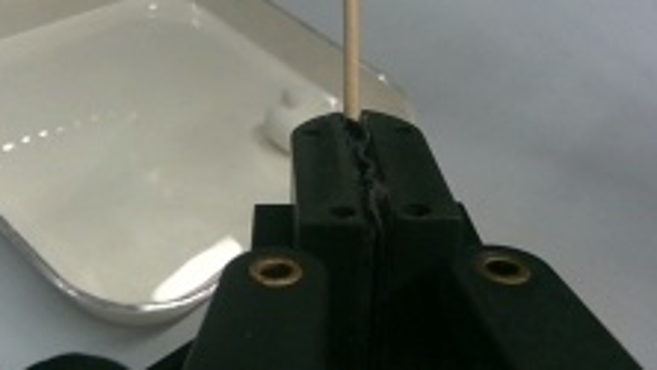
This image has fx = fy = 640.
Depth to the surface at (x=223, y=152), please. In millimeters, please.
229 millimeters
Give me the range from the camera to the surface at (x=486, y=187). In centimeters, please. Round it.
26 centimeters
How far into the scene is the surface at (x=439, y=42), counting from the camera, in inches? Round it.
13 inches
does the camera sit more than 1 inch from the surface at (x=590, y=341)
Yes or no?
yes
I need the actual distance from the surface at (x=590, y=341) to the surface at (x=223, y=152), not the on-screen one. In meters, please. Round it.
0.18 meters
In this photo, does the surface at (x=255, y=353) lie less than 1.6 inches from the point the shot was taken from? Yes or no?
no
